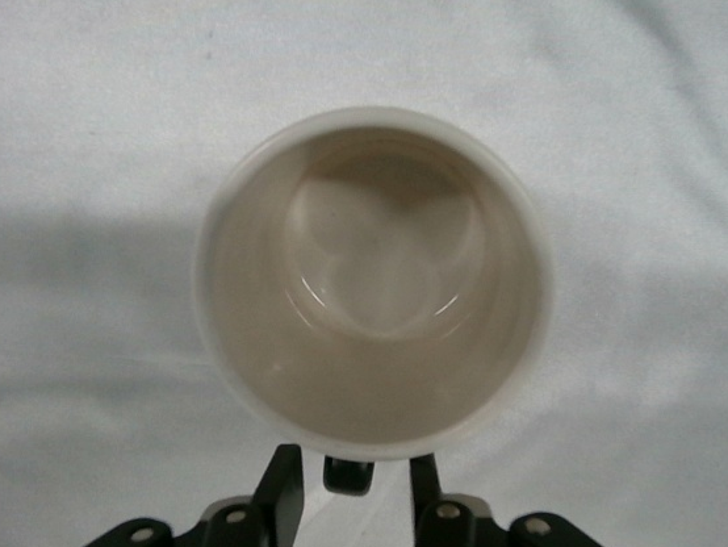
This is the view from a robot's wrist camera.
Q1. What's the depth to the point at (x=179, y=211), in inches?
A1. 8.8

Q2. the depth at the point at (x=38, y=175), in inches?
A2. 8.9

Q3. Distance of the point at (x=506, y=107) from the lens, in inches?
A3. 8.2

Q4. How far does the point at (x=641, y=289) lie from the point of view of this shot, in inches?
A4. 8.4

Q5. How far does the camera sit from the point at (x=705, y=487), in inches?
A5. 8.8

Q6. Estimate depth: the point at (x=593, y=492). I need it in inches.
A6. 8.9

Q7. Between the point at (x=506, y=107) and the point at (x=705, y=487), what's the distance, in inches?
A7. 7.7

